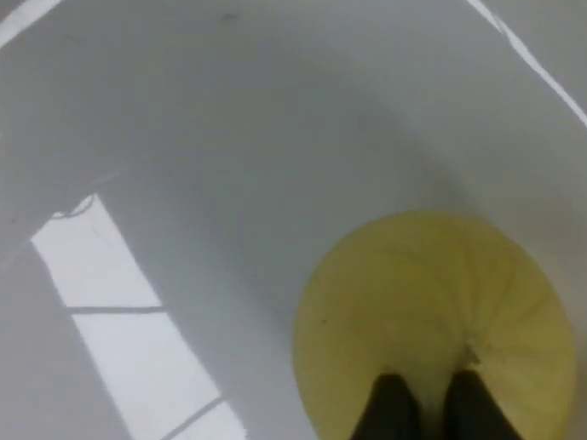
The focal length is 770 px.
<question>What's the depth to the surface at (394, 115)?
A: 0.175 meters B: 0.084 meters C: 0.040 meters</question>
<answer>A</answer>
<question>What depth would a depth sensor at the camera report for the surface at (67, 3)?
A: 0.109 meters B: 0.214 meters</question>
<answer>B</answer>
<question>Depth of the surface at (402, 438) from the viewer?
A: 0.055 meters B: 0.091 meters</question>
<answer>B</answer>
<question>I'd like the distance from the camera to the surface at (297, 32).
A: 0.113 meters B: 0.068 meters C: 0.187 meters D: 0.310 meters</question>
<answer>C</answer>
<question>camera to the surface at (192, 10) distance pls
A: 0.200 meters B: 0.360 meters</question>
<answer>A</answer>
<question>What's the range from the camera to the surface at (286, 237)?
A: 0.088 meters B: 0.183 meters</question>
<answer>B</answer>
